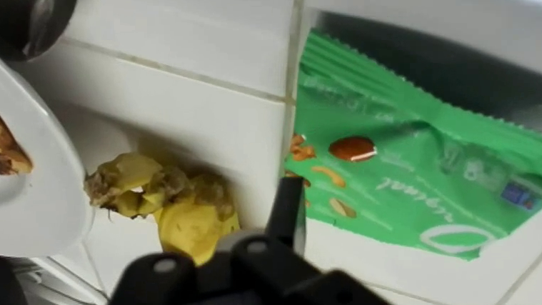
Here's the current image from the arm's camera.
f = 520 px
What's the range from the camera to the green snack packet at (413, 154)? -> 15 cm
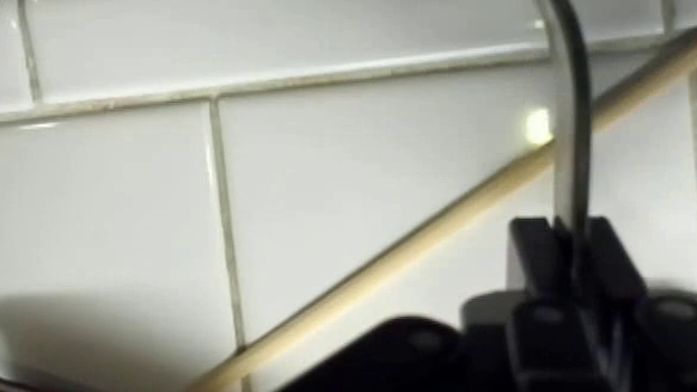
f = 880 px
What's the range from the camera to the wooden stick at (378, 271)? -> 21 cm
